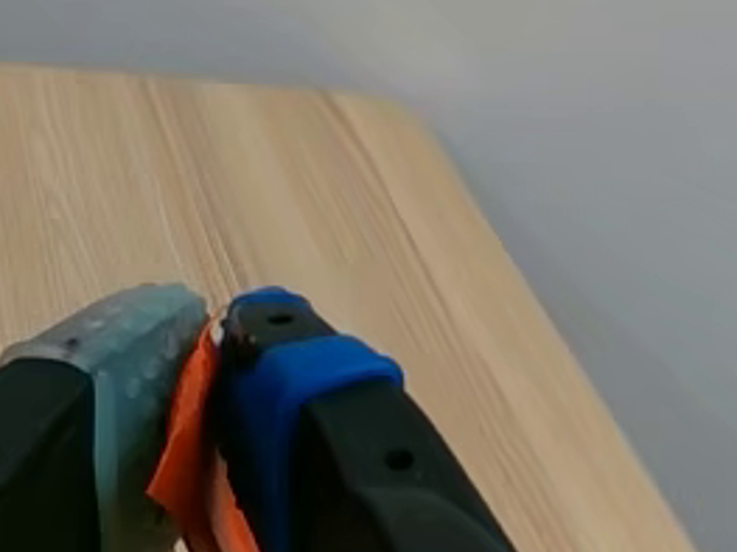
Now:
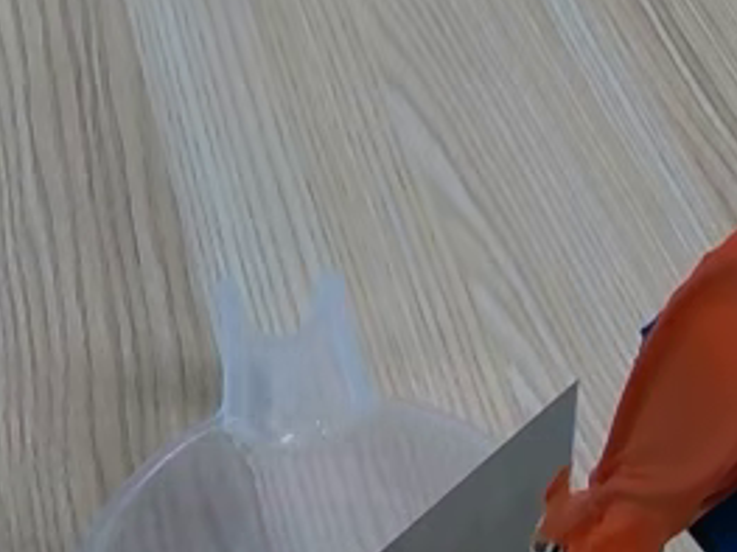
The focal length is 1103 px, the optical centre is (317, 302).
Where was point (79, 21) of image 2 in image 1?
out of view
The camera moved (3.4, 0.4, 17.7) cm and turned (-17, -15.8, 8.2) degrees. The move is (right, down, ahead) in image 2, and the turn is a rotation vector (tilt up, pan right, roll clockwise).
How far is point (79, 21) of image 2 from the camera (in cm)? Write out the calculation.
Match in image 1: out of view, so can't triangulate
Depth by eye ≈ 37.3 cm
